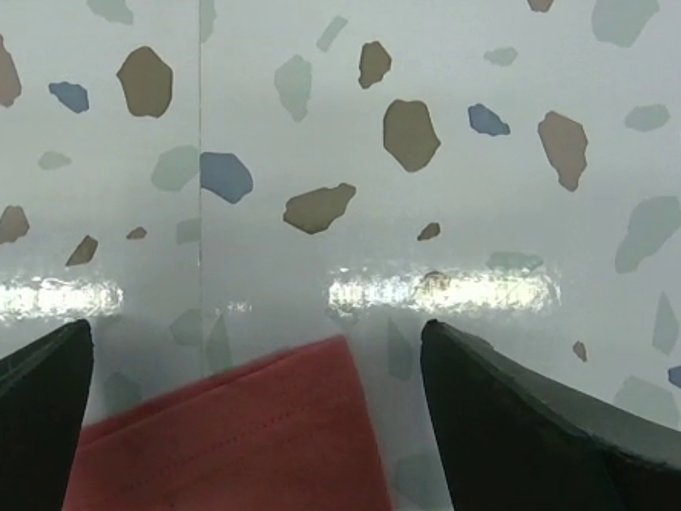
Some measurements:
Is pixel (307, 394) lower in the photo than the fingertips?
Yes.
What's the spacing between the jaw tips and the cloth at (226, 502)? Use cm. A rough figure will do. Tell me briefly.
Around 4 centimetres, I'd say.
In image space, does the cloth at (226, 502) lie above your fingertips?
No.
